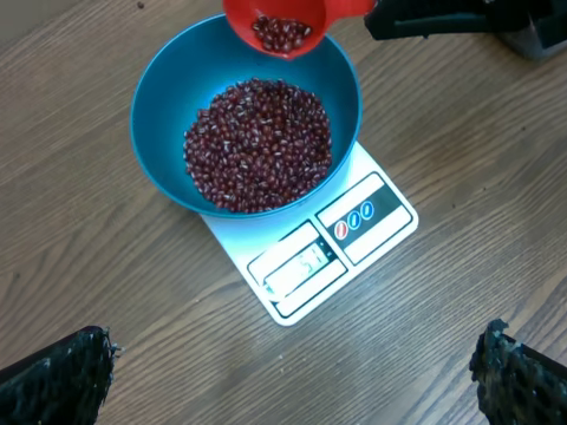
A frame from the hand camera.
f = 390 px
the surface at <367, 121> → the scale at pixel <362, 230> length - 118 millimetres
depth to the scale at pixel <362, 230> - 329 millimetres
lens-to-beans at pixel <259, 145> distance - 317 millimetres
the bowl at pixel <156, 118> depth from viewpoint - 308 millimetres
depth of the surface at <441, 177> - 354 millimetres
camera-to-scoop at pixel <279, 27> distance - 240 millimetres
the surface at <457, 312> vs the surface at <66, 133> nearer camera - the surface at <457, 312>
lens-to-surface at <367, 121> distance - 377 millimetres
